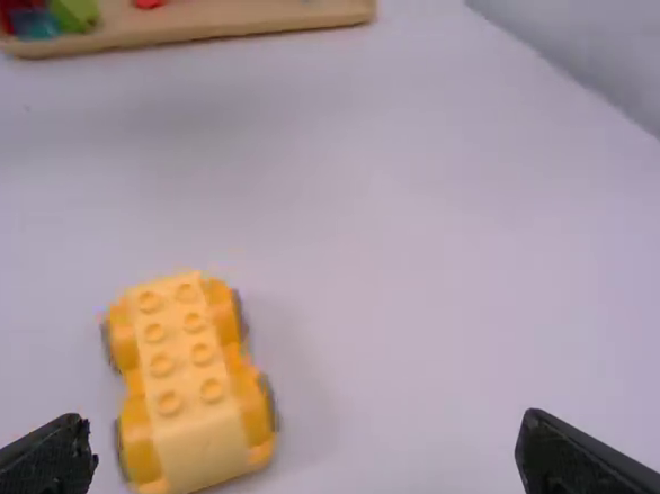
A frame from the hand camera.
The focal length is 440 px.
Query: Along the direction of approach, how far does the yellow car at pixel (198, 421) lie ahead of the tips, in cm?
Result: 5.4 centimetres
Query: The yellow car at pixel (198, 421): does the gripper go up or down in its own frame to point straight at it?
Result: down
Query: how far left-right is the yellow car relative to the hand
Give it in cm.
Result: 3.9 centimetres left
